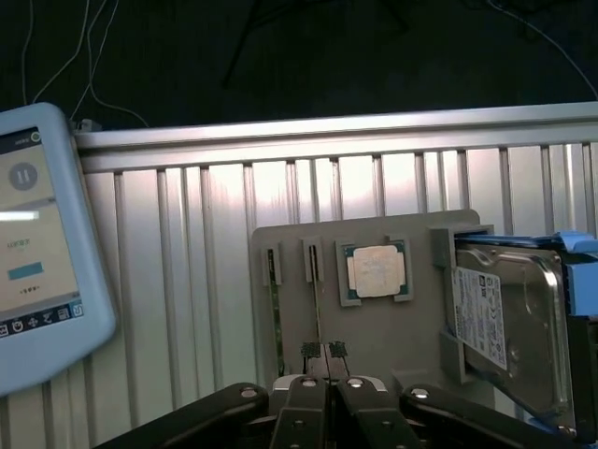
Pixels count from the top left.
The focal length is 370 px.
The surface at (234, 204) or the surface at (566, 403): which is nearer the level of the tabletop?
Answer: the surface at (234, 204)
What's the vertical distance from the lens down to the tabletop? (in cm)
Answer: about 33.9 cm
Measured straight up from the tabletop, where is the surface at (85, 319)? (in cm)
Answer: about 3.4 cm
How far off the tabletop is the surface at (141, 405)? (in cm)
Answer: about 0.0 cm
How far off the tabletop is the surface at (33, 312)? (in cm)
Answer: about 3.3 cm
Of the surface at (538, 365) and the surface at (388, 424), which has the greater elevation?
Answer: the surface at (388, 424)
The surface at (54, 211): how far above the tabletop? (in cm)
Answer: about 3.2 cm
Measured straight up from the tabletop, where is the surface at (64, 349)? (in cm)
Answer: about 3.5 cm
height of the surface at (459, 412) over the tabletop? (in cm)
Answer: about 24.9 cm
